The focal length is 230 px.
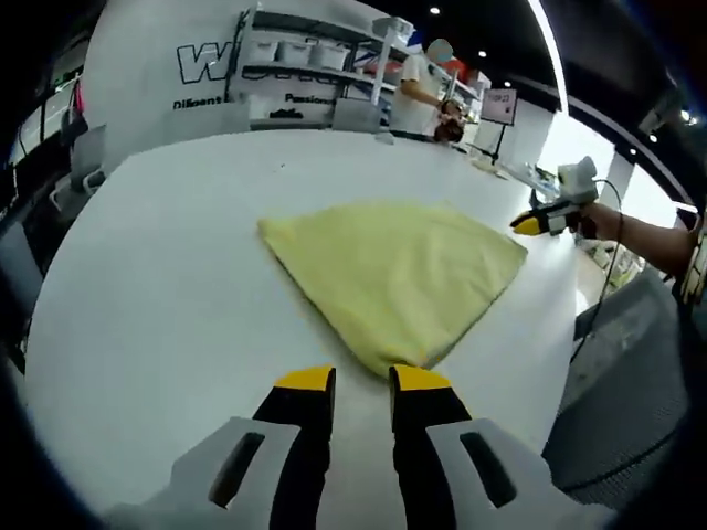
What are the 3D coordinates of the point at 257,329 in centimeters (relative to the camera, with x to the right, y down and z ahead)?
(-7.4, 4.8, 15.6)

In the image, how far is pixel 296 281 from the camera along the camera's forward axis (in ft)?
0.639

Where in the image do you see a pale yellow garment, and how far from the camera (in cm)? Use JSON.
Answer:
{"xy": [392, 271], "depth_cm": 23.1}

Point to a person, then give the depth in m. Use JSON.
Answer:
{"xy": [420, 88], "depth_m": 1.191}

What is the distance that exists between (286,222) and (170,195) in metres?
0.239

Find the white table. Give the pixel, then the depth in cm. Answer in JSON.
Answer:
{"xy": [166, 287], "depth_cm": 15.8}

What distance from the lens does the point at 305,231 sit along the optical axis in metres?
0.257

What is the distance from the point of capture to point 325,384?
0.291 feet

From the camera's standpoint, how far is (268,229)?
0.245 m

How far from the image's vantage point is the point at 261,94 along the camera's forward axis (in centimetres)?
188.2

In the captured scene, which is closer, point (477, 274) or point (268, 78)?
point (477, 274)

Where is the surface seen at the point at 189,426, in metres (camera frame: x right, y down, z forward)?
(-0.101, 0.096, 0.085)

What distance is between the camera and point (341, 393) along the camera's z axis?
13.3cm

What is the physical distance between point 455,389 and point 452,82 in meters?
3.956

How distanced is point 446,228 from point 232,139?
76.1 centimetres

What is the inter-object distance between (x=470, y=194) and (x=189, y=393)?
0.686 meters

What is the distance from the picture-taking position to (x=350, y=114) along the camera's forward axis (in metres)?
1.966

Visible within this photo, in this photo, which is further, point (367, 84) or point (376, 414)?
point (367, 84)

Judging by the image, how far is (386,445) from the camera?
0.109 metres

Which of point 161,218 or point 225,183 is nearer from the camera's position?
point 161,218
